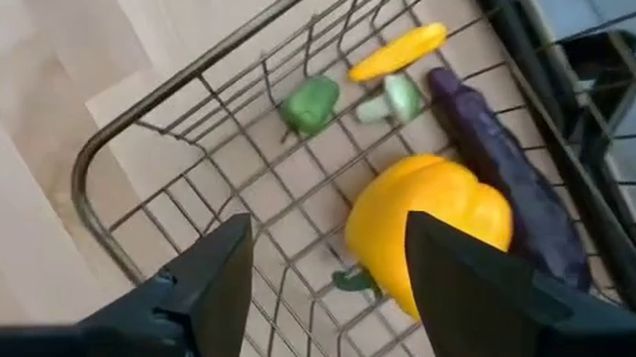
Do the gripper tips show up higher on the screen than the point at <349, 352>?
Yes.
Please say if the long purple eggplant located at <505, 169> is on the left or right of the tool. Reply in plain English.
It's right for the long purple eggplant located at <505, 169>.
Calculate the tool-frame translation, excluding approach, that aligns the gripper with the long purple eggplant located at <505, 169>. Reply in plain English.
In gripper coordinates, pointing the fingers straight at the long purple eggplant located at <505, 169> calls for a shift of 12 cm to the right and 3 cm down.
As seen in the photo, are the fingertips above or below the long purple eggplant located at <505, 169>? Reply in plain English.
The fingertips appear below the long purple eggplant located at <505, 169> in the photo.
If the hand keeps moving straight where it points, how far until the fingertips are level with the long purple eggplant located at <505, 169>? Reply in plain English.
Looks like 13 cm.
